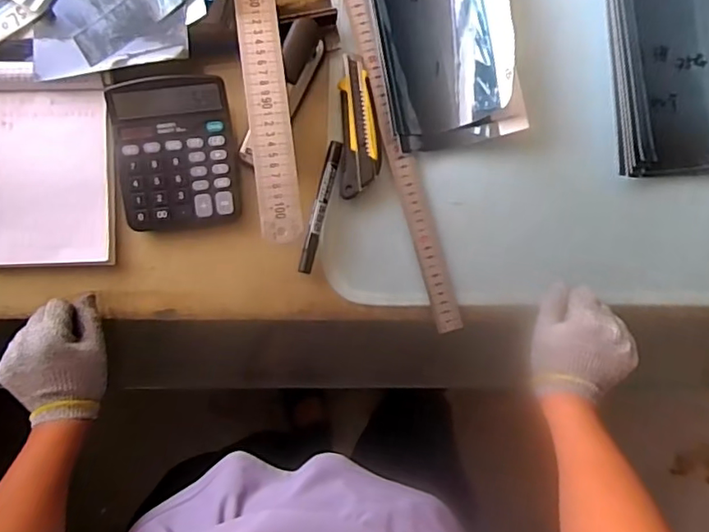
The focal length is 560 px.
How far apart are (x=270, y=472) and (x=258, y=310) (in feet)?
0.526

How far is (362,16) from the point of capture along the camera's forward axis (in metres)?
0.595

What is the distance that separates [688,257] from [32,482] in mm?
677

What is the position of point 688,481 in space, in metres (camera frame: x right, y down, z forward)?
(0.800, 0.518, 1.399)

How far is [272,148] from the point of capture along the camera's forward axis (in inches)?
20.45

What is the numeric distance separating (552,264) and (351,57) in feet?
1.047

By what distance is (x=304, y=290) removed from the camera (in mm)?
584

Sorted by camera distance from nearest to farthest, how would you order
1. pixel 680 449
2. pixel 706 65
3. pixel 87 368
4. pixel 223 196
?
pixel 87 368, pixel 223 196, pixel 706 65, pixel 680 449

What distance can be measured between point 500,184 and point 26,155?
50.0 cm

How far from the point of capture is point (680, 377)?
1394 millimetres

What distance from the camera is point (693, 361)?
1.389 meters

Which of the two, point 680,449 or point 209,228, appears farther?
point 680,449

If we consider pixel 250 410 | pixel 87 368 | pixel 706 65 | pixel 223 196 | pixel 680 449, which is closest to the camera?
pixel 87 368

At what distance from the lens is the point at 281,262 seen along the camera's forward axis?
57.5 centimetres

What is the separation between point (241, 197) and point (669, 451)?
130.5cm

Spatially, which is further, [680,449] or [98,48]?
[680,449]

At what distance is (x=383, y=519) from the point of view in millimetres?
486

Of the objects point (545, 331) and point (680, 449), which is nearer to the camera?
point (545, 331)

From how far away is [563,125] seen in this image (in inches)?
24.21

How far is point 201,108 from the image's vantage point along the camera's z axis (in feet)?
1.776

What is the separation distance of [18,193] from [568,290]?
21.95 inches

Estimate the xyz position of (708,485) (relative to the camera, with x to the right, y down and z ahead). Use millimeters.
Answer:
(845, 526, 1399)

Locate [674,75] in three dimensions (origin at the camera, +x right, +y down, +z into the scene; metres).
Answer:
(0.334, -0.201, 0.608)
